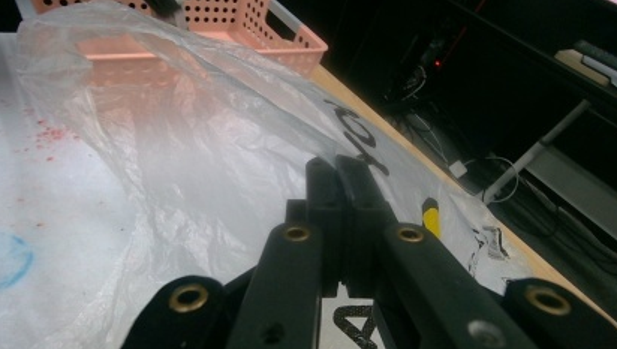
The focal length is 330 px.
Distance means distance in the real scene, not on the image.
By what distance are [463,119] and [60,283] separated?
1.863 m

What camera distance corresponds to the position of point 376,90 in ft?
5.677

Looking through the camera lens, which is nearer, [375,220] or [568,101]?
[375,220]

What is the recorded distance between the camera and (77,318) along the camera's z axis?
0.203m

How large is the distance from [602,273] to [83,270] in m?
2.003

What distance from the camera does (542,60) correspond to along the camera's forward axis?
2.773 feet

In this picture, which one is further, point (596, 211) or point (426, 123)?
point (426, 123)

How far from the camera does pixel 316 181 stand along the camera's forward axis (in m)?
0.102

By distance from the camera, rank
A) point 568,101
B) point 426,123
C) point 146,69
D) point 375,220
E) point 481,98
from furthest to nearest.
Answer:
point 426,123 → point 481,98 → point 568,101 → point 146,69 → point 375,220

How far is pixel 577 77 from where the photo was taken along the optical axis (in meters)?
0.816

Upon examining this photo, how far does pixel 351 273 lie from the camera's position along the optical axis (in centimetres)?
8.4

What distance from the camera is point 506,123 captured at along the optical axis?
1.511 m

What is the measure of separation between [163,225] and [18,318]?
10.0cm

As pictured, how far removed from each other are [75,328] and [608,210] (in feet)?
5.658

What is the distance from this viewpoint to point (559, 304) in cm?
6.0

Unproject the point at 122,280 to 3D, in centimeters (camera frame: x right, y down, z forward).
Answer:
(-13.0, 7.4, 22.5)

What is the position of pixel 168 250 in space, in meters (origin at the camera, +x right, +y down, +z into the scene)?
(-0.108, 0.059, 0.250)
